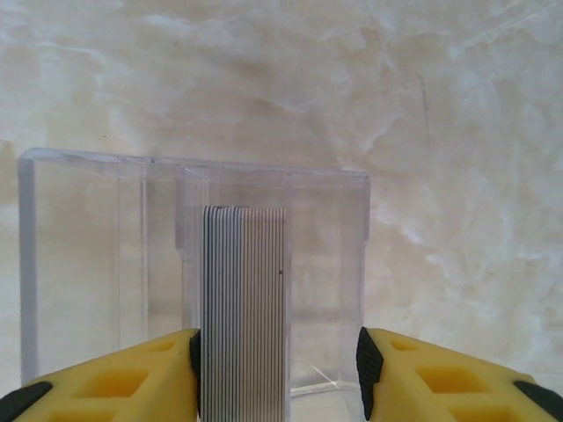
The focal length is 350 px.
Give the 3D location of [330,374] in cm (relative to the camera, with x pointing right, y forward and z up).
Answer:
(2.4, 17.2, -8.0)

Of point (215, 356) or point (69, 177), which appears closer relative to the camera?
point (215, 356)

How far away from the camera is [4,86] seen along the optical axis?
0.408ft

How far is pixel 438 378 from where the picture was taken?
0.230 ft

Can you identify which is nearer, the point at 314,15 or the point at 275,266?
the point at 275,266

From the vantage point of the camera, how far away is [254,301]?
0.288 feet

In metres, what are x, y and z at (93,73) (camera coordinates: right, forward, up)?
(-0.073, 0.134, 0.055)

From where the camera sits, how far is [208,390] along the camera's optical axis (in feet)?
0.28

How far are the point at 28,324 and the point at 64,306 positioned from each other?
1.3cm

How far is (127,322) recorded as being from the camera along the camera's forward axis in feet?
0.46

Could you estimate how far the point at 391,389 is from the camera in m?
0.07

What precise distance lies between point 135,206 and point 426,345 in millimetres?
116

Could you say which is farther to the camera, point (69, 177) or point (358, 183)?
point (358, 183)

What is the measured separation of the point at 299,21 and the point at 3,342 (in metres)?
0.18

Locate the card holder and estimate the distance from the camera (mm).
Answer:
(88,246), 135 mm

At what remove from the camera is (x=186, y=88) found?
0.15m

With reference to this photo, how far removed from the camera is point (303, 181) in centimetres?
16.5

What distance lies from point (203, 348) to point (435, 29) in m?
0.20
